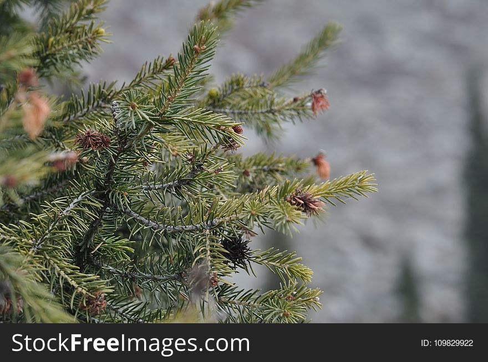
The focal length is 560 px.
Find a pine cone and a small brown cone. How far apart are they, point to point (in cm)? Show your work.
Pine cone: at (305, 202), depth: about 39.1 cm
Small brown cone: at (35, 114), depth: about 32.5 cm
Difference across the image: about 17.1 cm
Depth difference = 39.1 - 32.5 = 6.6 cm
Distance = sqrt(difference across the image^2 + depth difference^2) = sqrt(17.1^2 + 6.6^2) = 18.3 cm
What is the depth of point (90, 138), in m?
0.392
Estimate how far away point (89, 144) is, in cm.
39.4
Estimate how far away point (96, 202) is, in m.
0.394
